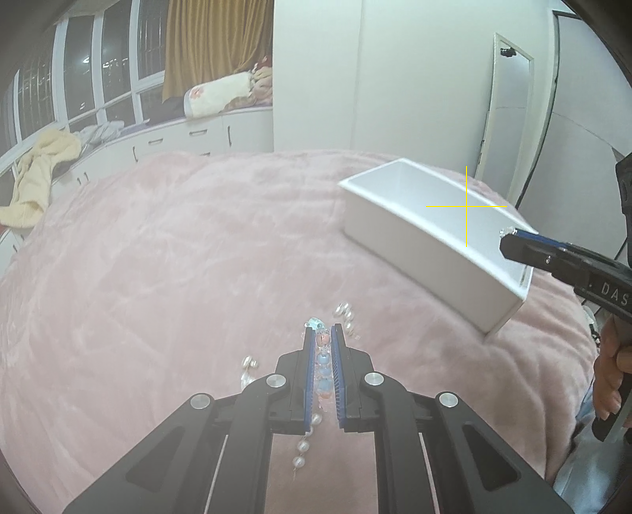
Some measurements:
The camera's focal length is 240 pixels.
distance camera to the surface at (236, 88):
1057mm
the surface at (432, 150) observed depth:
1163mm
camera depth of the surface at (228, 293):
293mm
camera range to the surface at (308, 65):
782mm
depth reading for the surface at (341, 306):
295mm
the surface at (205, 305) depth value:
277mm
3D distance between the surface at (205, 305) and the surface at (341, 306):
170mm
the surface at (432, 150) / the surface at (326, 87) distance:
697mm
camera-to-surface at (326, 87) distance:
867mm
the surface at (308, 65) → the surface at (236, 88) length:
537mm
